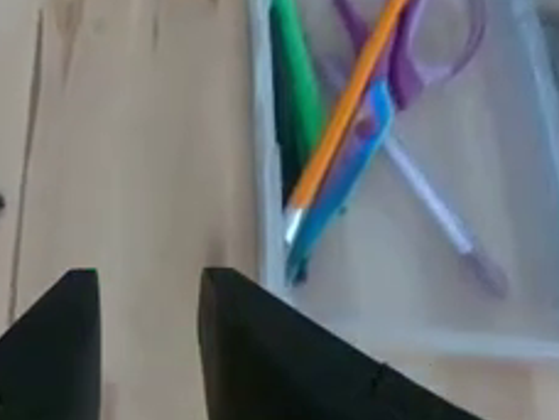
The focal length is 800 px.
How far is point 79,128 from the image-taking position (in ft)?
1.106

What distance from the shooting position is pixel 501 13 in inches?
16.39

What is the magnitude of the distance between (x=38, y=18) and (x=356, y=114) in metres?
0.150

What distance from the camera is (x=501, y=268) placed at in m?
0.371

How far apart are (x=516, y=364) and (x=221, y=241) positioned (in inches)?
5.21

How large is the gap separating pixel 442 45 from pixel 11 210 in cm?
22.2

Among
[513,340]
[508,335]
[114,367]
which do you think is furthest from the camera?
[508,335]

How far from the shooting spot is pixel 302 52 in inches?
14.92

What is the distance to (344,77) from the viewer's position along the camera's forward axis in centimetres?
38.4

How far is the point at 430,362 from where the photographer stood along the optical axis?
0.351 metres

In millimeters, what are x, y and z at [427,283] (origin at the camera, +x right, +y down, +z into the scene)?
(59, 30, 357)

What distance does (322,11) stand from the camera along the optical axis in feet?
1.325

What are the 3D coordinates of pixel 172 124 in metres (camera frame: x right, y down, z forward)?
(-0.048, -0.038, 0.355)

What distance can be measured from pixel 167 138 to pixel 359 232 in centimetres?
9.1

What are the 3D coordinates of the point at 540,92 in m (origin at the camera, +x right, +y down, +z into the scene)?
(0.112, -0.053, 0.387)

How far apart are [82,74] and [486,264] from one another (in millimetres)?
191

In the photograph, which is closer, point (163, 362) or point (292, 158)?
point (163, 362)

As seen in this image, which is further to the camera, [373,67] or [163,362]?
[373,67]

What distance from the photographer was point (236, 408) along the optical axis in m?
0.095

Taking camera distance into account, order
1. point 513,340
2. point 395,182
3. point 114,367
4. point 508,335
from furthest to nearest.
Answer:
point 395,182 → point 508,335 → point 513,340 → point 114,367

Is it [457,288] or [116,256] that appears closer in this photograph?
[116,256]

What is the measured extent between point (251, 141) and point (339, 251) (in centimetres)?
6.3

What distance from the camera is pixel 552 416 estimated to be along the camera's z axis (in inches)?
14.23
